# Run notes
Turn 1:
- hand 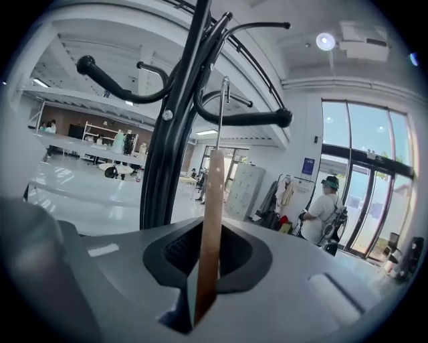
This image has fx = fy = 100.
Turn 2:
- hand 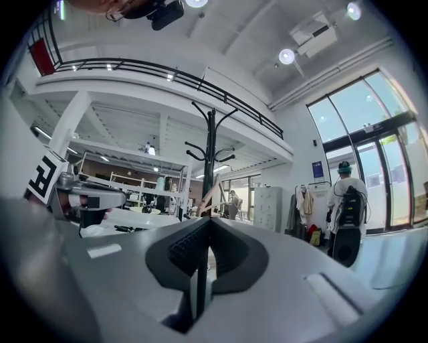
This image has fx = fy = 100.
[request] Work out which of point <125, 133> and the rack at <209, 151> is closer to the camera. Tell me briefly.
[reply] That would be the rack at <209, 151>.
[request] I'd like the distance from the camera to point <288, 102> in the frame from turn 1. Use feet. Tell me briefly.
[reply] It's about 8.6 ft away.
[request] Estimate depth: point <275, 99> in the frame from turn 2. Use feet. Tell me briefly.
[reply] Estimated at 10.7 ft.
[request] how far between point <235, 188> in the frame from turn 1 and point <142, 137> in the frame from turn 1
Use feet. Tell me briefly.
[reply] Estimated: 16.7 ft.
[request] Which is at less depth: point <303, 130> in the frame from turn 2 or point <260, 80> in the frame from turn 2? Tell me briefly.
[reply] Going with point <303, 130> in the frame from turn 2.
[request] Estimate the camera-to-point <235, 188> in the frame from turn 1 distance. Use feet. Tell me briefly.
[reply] Looks like 10.9 ft.
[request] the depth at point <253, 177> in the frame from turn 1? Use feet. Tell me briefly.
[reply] The depth is 9.7 ft.
